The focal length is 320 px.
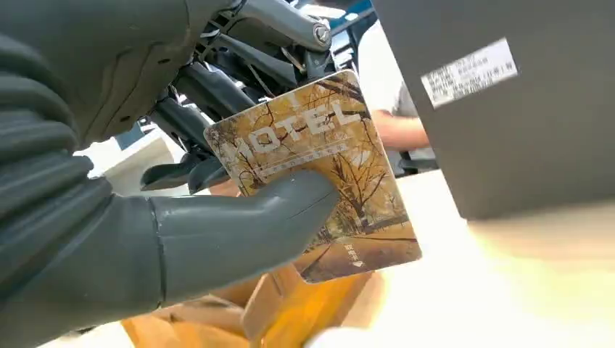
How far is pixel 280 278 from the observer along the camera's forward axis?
0.218 m

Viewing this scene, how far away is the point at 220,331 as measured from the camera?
207 millimetres

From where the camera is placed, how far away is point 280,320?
21.3 cm

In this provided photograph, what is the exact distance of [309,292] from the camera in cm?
24.0
